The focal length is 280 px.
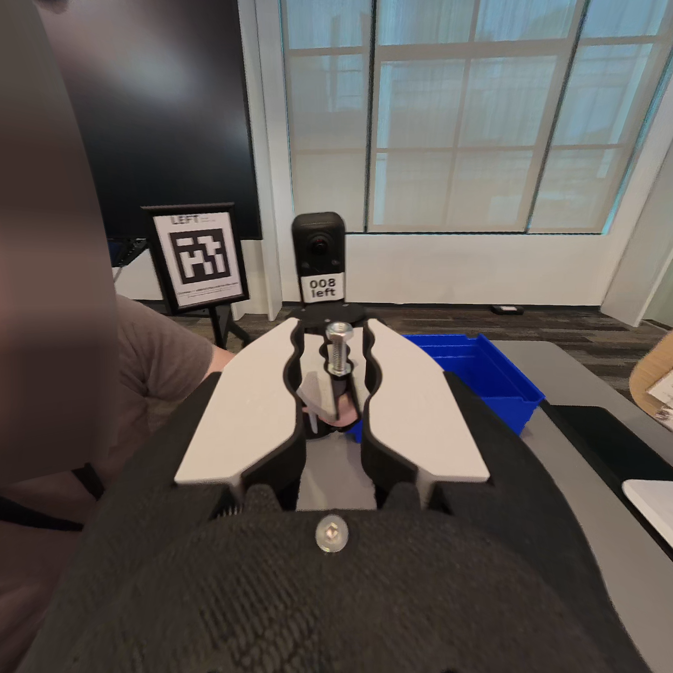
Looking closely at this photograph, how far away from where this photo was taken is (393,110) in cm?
241.4

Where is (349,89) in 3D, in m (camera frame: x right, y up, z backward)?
(0.113, 2.066, -2.362)

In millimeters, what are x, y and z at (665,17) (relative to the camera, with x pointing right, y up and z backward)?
(2417, 2348, -2075)

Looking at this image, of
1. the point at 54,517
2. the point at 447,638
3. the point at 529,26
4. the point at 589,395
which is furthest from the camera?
the point at 529,26

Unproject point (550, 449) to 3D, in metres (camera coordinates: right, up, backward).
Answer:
(0.343, -0.181, -0.452)

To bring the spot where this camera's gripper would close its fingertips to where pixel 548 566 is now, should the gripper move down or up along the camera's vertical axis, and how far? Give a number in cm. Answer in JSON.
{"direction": "down", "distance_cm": 4.7}

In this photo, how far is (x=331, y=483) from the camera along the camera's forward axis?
0.406 meters

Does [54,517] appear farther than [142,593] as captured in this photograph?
Yes

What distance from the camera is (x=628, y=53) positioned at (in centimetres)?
217.2

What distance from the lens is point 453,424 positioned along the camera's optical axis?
0.248ft

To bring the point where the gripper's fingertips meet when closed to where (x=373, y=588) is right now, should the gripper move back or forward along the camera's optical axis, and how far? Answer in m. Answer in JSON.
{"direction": "back", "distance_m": 0.101}

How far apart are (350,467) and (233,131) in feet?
4.640

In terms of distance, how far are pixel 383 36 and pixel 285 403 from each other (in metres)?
3.204

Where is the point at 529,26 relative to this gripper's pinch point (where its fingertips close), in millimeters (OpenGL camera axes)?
(1470, 2351, -2000)

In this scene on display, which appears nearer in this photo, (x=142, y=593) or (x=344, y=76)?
(x=142, y=593)

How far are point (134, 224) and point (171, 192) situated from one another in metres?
0.270

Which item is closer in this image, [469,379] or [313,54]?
[469,379]

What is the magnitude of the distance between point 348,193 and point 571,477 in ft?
9.157

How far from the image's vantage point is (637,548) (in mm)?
327

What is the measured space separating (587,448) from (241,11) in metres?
3.014

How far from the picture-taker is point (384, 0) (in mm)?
2123

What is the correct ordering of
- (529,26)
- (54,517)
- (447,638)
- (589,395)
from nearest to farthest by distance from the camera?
(447,638) → (54,517) → (589,395) → (529,26)

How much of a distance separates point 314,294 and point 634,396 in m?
0.437

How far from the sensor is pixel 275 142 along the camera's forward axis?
2479 mm

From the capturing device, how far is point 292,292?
10.064 feet

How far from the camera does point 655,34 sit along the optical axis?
2.119 meters

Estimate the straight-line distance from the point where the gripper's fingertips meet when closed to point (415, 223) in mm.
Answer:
2972
